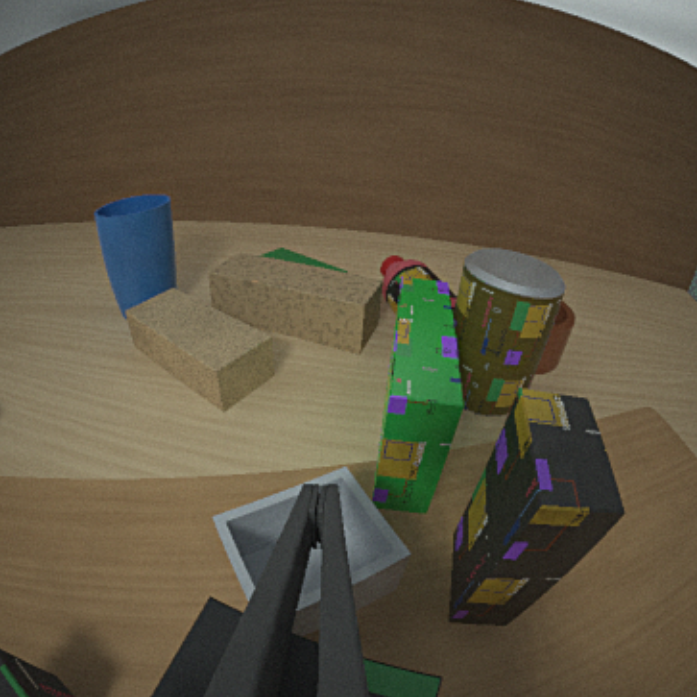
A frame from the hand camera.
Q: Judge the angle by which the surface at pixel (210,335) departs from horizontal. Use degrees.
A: 0 deg
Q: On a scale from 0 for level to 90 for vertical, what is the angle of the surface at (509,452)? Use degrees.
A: 90 deg
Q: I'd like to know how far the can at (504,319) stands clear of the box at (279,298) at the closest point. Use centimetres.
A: 7.0 centimeters
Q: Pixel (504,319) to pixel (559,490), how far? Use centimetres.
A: 15.4 centimeters
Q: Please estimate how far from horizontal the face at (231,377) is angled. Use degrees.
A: 89 deg
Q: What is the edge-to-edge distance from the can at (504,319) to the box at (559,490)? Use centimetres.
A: 10.2 centimeters
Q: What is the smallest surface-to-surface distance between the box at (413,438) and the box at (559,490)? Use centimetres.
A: 2.0 centimeters
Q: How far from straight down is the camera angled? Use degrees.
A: 55 deg
